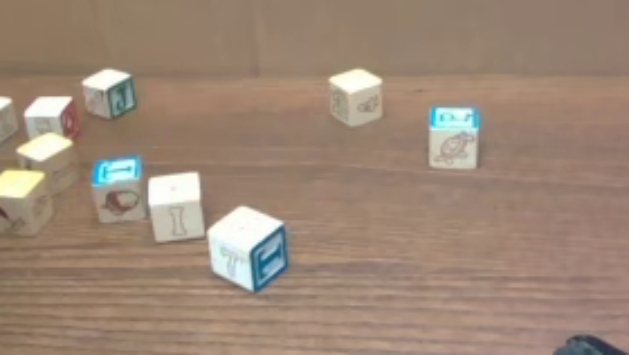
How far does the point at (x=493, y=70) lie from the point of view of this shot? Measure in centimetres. Its depth is about 62.0 centimetres.
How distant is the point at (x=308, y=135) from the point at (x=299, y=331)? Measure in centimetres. I'd say 20.4 centimetres.
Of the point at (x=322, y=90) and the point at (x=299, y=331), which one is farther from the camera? I'd go with the point at (x=322, y=90).
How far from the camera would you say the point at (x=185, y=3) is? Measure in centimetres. Its depth is about 62.6 centimetres.
